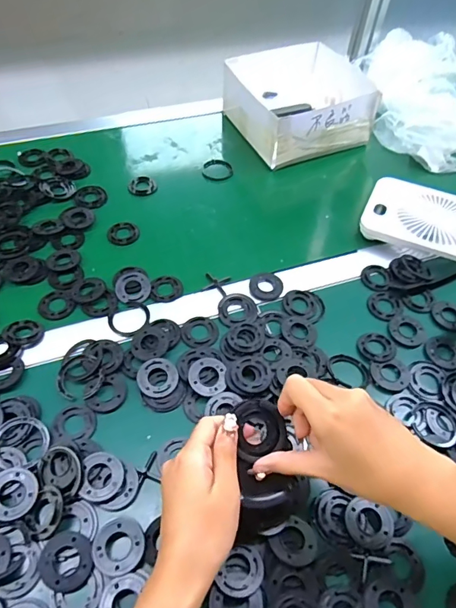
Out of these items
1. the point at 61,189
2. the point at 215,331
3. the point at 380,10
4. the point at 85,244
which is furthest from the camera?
the point at 380,10

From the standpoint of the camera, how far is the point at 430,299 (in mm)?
567

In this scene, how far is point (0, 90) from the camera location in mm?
1610

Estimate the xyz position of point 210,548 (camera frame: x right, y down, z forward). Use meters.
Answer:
(-0.012, 0.167, 0.295)

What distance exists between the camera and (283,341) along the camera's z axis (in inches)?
20.04

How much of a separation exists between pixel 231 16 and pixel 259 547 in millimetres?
1672

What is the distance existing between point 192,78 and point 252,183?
117.2 cm

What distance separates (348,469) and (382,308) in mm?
289

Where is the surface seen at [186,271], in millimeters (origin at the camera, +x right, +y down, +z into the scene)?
(-56, -43, 578)

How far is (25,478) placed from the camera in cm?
40.3

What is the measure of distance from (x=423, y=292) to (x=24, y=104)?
1.679 meters

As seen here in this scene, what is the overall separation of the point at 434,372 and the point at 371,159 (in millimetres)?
466

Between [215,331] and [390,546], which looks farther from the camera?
[215,331]

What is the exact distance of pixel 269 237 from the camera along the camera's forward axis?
622 millimetres

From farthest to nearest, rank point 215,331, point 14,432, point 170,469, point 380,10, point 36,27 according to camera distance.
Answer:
point 36,27
point 380,10
point 215,331
point 14,432
point 170,469

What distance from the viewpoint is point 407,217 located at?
62.3cm

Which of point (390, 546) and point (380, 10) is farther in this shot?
point (380, 10)

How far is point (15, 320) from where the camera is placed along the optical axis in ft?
1.698

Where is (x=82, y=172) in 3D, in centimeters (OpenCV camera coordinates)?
(-23.3, -21.0, 68.9)

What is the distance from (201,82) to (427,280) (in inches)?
55.82

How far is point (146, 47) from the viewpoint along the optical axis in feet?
5.284

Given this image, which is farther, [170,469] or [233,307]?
[233,307]

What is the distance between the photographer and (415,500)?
0.314m
